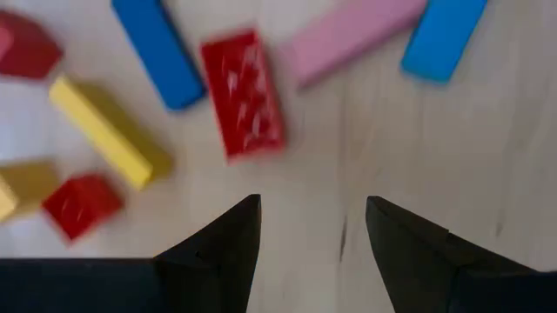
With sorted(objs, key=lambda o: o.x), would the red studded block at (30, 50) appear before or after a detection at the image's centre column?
before
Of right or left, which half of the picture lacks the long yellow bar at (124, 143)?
right
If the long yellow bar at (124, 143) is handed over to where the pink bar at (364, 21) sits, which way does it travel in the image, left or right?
right
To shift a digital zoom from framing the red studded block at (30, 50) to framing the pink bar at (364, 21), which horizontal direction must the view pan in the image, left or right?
right
